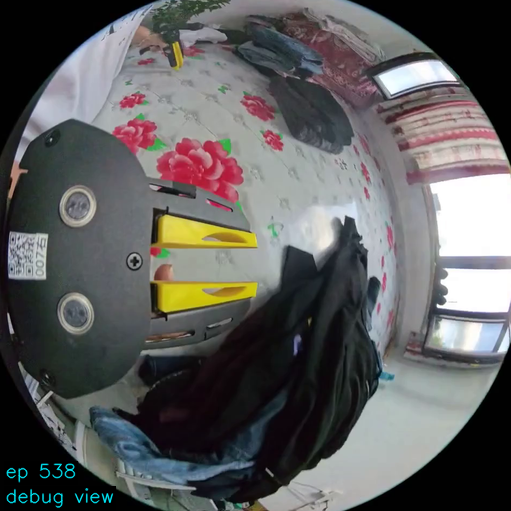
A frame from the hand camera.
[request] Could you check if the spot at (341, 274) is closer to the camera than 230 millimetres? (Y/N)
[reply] N
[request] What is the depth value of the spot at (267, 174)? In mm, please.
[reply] 420 millimetres
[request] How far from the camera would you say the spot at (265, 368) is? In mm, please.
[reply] 226 millimetres
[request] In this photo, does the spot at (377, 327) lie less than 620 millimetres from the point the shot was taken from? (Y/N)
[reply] N
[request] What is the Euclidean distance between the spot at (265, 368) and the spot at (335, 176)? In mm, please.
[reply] 780 millimetres
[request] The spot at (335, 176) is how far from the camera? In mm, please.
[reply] 605 millimetres
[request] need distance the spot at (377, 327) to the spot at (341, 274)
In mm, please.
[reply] 997 millimetres
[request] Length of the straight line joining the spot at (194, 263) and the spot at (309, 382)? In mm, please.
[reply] 341 millimetres
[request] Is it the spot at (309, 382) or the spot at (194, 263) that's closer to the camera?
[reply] the spot at (309, 382)
